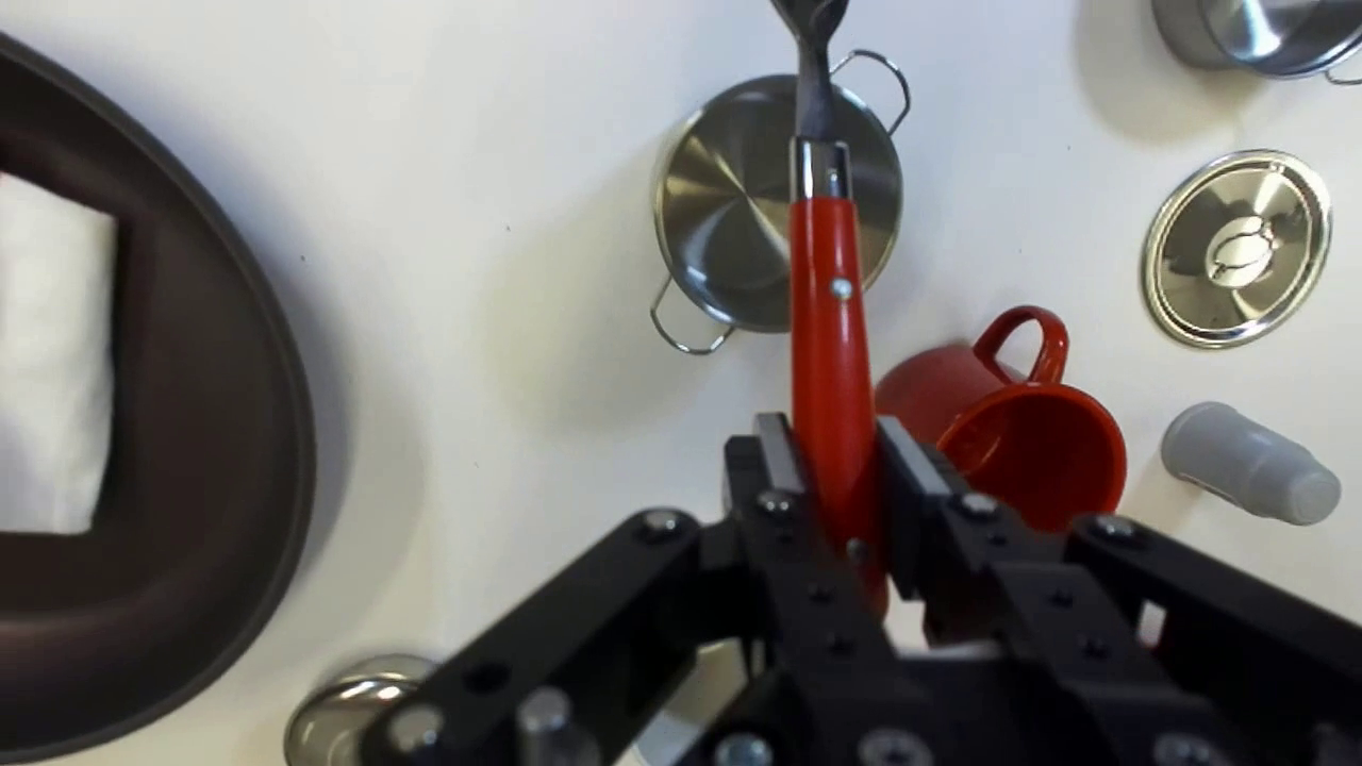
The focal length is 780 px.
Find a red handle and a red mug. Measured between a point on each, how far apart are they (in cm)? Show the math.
Red handle: at (834, 395), depth ≈ 15.8 cm
Red mug: at (1024, 432), depth ≈ 38.2 cm
Gap across the image ≈ 13.8 cm
Depth gap = 38.2 - 15.8 = 22.4 cm
Distance = √(gap across the image² + depth gap²) = √(13.8² + 22.4²) = 26.3 cm
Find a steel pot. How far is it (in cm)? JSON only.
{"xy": [720, 203], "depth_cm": 28.5}
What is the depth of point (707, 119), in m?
0.28
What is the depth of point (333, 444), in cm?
37.3
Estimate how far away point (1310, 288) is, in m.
0.40
